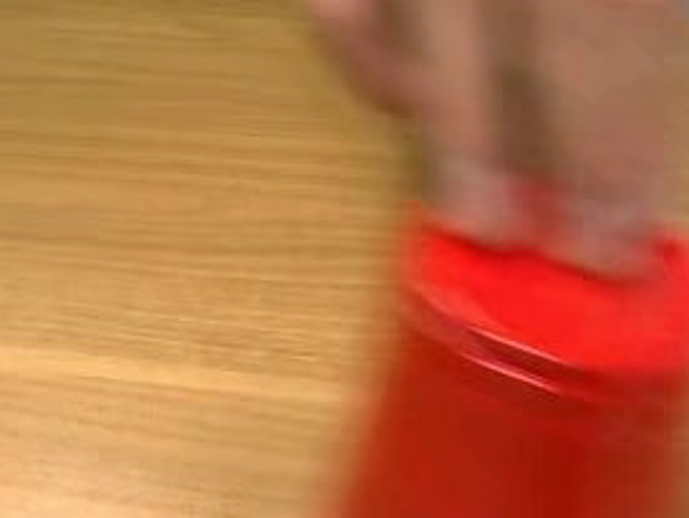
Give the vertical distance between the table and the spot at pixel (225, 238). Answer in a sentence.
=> Its height is 0 mm.
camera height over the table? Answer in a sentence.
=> It's 229 mm up.
